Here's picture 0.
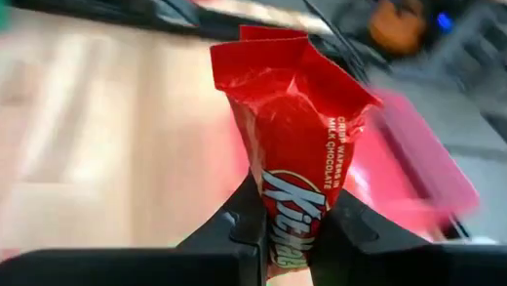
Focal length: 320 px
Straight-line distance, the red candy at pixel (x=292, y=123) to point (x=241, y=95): 0.6 in.
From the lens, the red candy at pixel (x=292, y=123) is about 2.7 in away.
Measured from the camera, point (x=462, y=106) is 106.5 in away.
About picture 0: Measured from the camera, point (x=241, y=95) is 3.0 in away.
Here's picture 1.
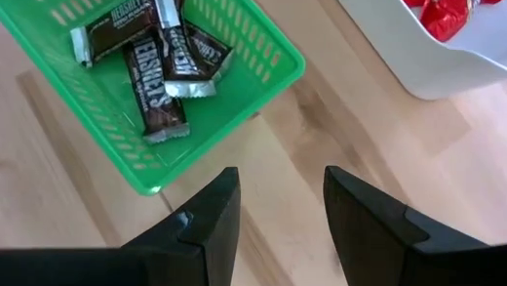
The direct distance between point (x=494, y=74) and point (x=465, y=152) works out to 3.4 in.
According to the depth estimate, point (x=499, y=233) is 8.9 in from the camera.
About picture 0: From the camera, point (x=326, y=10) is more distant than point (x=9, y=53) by 103.0 in.
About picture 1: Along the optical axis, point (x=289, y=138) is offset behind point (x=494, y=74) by 2.3 in.
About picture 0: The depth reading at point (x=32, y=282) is 1.5 in.
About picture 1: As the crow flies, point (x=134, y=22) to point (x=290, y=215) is 6.4 in.
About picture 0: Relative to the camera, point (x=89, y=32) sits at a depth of 17.1 in.
